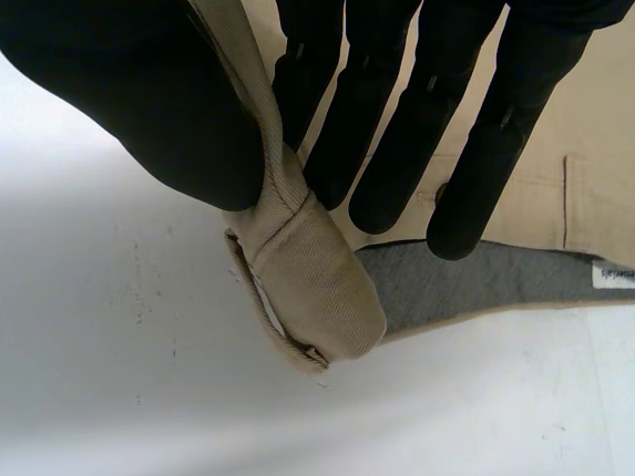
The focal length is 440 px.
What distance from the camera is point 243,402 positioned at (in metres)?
0.177

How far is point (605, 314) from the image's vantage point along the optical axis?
25.4 cm

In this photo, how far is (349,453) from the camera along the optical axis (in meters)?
0.187

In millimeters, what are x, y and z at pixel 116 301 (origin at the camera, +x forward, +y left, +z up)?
(166, 77, -24)

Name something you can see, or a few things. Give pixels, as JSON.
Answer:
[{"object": "tan waistband", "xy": [298, 272]}]

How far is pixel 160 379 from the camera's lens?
167 millimetres

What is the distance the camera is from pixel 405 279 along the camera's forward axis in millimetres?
214

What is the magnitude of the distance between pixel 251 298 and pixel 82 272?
0.065m

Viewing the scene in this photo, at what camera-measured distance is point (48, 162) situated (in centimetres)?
16.9

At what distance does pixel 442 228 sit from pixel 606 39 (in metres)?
0.268

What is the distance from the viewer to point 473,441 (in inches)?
8.24

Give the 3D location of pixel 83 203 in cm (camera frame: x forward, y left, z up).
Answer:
(17.0, 9.2, 1.4)

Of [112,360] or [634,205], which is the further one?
[634,205]

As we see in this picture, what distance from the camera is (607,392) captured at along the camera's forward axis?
0.244m

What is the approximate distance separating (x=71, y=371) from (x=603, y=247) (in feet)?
0.939

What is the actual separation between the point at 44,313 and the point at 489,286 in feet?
0.668

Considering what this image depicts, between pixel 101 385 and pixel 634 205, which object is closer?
pixel 101 385

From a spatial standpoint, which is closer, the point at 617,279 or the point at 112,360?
the point at 112,360
